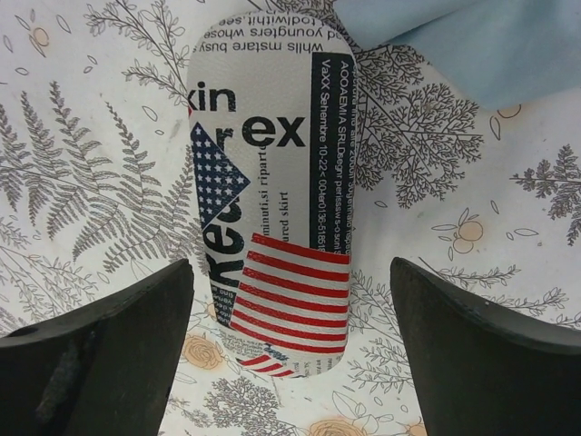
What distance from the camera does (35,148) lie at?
0.608 feet

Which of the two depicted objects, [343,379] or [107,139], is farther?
[343,379]

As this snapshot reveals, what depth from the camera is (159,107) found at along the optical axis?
0.162 m

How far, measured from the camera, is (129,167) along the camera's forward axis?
0.584ft

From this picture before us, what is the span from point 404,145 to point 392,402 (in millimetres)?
151

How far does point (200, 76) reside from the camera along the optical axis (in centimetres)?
11.8

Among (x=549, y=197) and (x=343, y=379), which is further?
(x=343, y=379)

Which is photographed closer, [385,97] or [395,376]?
[385,97]

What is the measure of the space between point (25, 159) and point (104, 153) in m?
0.051

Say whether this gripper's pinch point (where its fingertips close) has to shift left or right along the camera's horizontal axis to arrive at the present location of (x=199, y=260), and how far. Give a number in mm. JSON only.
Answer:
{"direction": "left", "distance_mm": 50}

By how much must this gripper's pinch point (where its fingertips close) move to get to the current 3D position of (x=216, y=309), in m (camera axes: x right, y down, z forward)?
(-0.033, 0.020, 0.009)

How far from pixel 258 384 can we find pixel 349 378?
5.9cm

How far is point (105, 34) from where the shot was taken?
0.503 feet

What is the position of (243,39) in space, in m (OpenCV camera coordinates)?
(-0.016, -0.058, 0.112)

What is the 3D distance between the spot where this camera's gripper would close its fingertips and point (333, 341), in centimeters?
4.0

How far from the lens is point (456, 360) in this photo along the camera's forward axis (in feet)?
0.294

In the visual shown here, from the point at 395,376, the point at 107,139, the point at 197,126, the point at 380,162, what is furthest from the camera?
the point at 395,376

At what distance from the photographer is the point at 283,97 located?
0.376 ft

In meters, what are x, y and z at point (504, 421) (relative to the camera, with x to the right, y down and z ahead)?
(0.042, 0.040, 0.071)

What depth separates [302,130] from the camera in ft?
0.387

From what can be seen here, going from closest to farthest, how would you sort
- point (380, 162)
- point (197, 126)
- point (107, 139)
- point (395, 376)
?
point (197, 126) < point (380, 162) < point (107, 139) < point (395, 376)

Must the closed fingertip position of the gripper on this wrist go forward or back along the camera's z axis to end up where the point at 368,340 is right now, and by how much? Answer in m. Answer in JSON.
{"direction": "forward", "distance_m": 0.042}

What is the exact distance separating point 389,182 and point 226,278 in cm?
8.0

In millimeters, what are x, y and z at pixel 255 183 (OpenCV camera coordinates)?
(-14, -13, 125)

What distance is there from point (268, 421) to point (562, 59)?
0.247 m

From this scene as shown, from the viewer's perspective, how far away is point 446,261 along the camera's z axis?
0.164 m

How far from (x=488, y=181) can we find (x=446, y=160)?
0.020 meters
